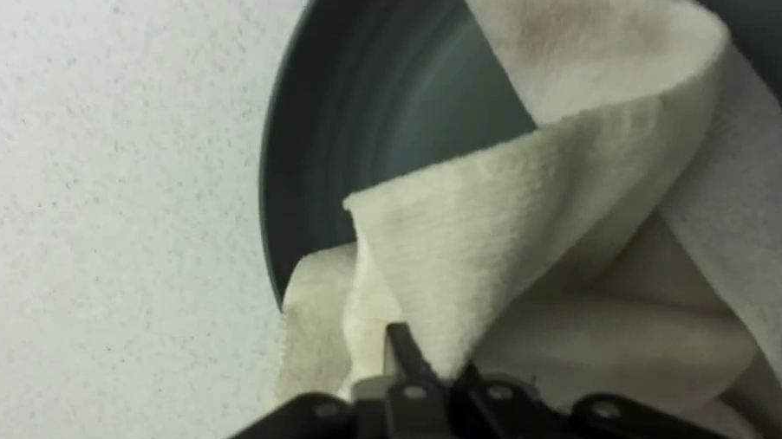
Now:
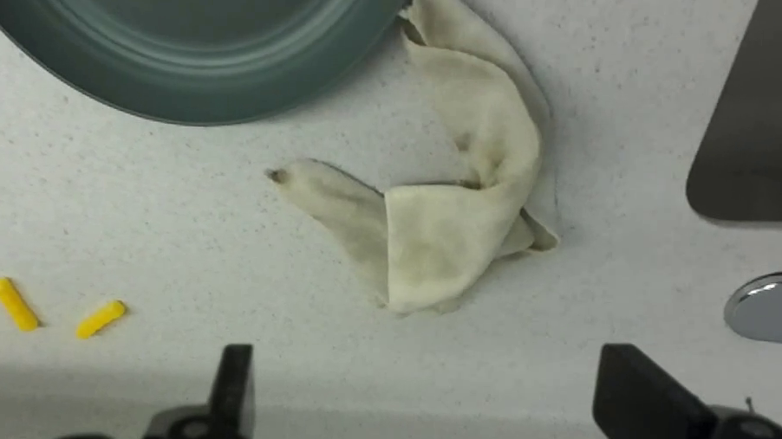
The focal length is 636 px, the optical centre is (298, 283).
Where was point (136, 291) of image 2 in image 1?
out of view
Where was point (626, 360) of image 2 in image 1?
on the gripper
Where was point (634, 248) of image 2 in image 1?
out of view
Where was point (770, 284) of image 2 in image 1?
out of view
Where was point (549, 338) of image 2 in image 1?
out of view
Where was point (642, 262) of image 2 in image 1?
out of view
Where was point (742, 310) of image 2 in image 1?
out of view
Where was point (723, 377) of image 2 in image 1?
out of view
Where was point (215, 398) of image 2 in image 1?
on the gripper
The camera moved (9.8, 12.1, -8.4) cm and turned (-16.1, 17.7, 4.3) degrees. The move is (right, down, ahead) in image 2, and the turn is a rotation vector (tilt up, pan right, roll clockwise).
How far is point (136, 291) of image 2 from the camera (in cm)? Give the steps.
Match in image 1: out of view, so can't triangulate
Depth by eye ~ 51.2 cm
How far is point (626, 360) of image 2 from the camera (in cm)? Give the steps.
Match in image 1: it moves with the camera, so can't triangulate
Depth by eye ~ 14.5 cm
